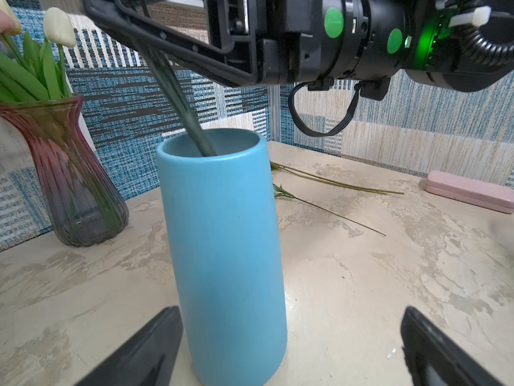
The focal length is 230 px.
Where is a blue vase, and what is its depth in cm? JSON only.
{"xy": [222, 256], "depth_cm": 15.0}
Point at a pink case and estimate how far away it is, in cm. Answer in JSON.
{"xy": [471, 191], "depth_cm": 49.3}
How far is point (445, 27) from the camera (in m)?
0.16
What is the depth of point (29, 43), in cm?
30.7
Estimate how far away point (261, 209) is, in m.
0.15
